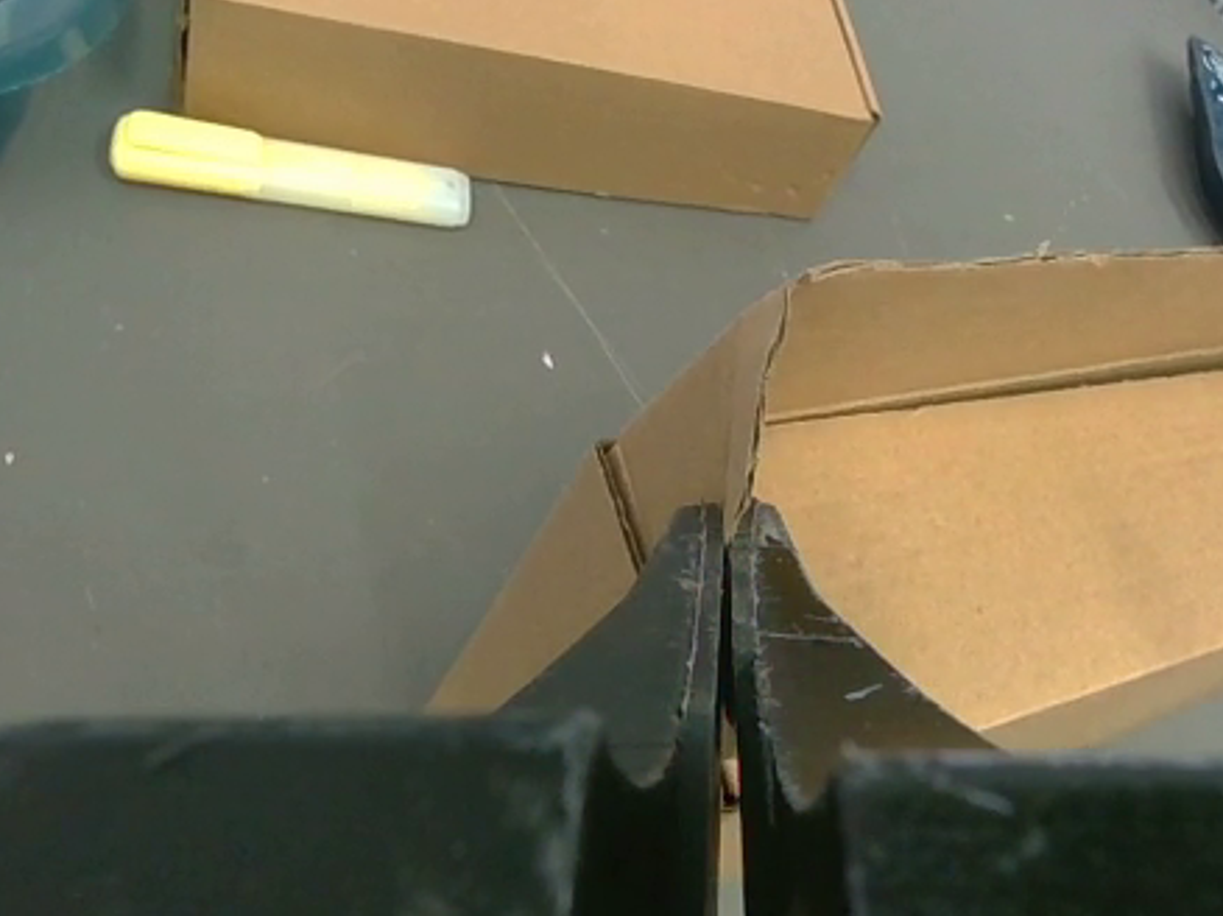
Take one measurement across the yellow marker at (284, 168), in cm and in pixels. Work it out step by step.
True span ~ 11.7 cm
Opposite edges: (114, 142), (470, 197)
Span in the image = sqrt((470 - 114)**2 + (197 - 142)**2) = 360 px
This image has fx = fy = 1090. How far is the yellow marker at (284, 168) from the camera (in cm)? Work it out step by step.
Depth = focal length * true span / span in the image = 1090 * 11.7 / 360 = 35.4 cm
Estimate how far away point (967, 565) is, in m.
0.207
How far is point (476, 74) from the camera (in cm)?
38.2
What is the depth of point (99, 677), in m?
0.287
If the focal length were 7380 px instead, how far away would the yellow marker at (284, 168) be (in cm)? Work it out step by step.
Depth = focal length * true span / span in the image = 7380 * 11.7 / 360 = 239.8 cm
